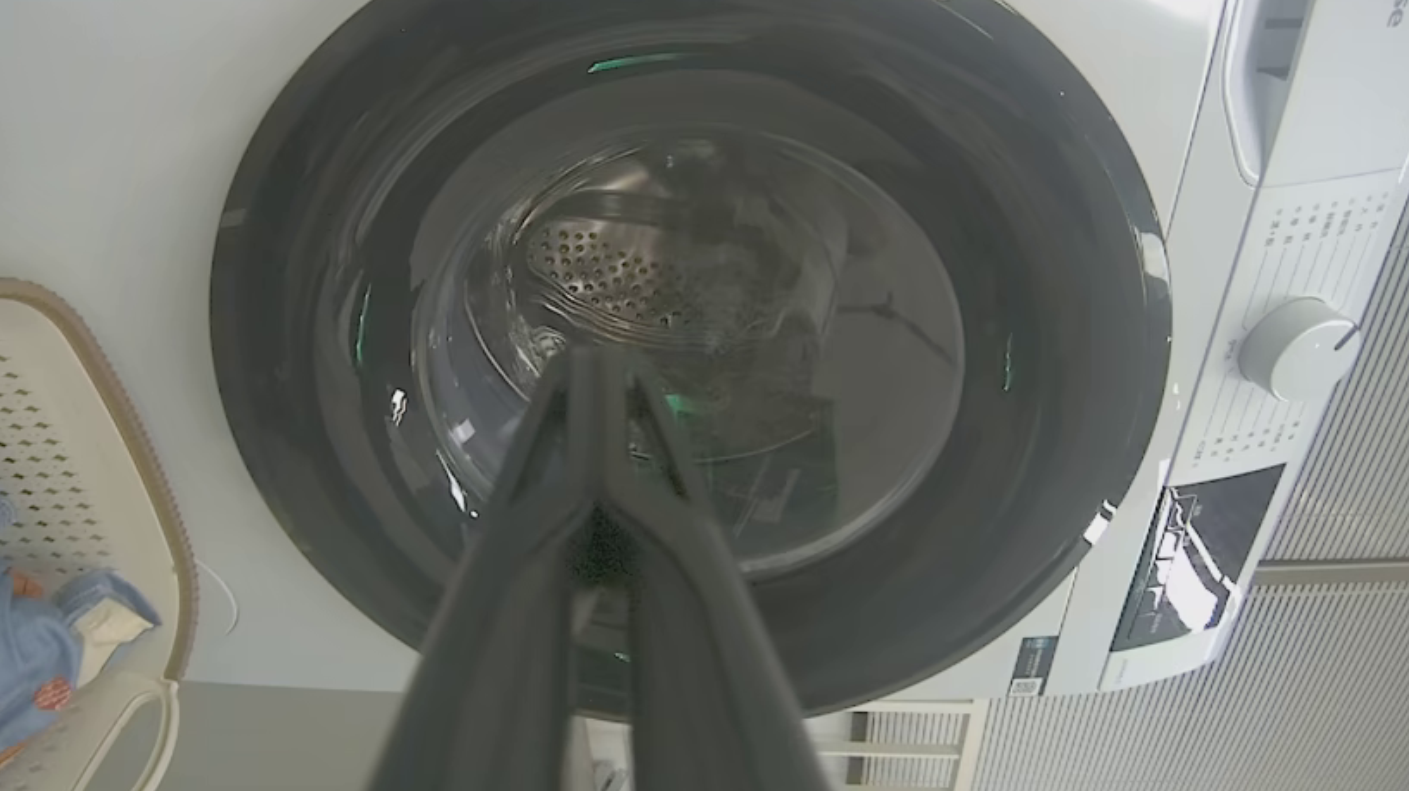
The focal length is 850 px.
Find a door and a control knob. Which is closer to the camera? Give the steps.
Door: pixel (1035, 238), depth ≈ 38.4 cm
Control knob: pixel (1294, 348), depth ≈ 43.0 cm
Compare the depths: 38.4 < 43.0
Closer to the camera: door
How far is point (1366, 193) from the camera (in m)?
0.403
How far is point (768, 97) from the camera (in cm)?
38.3
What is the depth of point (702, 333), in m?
0.508
